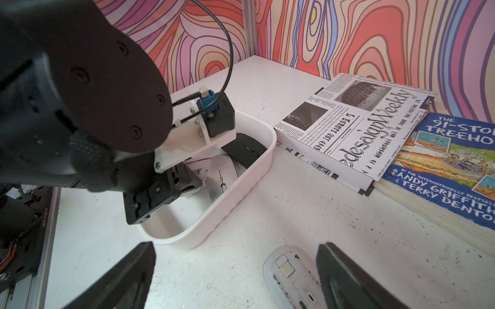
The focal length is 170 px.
If a vertical line through the gripper splits the frame and I delete the piece lacking the overturned white mouse near (292, 278), is it the left or right piece that gets deleted?
left
From the wrist camera's view, which side of the overturned white mouse near (292, 278) faces toward the gripper: left or right?
left
